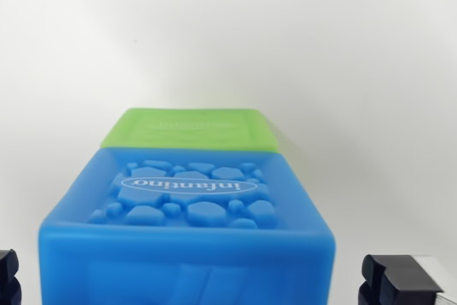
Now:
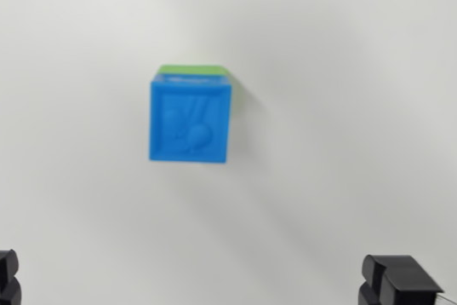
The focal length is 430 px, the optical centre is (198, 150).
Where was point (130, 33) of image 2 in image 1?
[55, 39]
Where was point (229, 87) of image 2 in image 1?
[329, 242]
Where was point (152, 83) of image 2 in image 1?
[46, 234]
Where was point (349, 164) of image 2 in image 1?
out of view
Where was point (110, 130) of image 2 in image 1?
[21, 241]
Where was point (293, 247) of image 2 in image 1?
out of view
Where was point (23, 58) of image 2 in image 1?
out of view
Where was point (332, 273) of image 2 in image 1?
out of view
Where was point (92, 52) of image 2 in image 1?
out of view
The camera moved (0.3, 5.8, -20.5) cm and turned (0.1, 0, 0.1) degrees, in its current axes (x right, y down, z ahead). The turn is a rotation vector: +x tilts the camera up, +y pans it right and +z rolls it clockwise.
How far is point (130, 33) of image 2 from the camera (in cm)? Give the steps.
In image 1: (55, 39)
Lens distortion: small
Without the rotation = (55, 39) rotated by (-0.1, 0, -0.1) degrees = (55, 40)
Shift in x = 55 - 130 = -75 px
Pixels from centre = 55 - 198 = -143 px
Depth = (focal length * move right - pixels from centre * move ahead) / shift = (430 * 0.3 - (-143) * (-20.5)) / (-75) = (129 - 2931.5) / (-75) = -2802.5 / (-75) = 37.4 cm
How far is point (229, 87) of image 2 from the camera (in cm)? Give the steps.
In image 1: (329, 242)
Lens distortion: small
Without the rotation = (329, 242) rotated by (-0.1, 0, -0.1) degrees = (329, 243)
Shift in y = 243 - 87 = 156 px
Pixels from centre = 243 - 150 = 93 px
Depth = (focal length * move down - pixels from centre * move ahead) / shift = (430 * 5.8 - 93 * (-20.5)) / 156 = (2494 - (-1906.5)) / 156 = 4400.5 / 156 = 28.2 cm
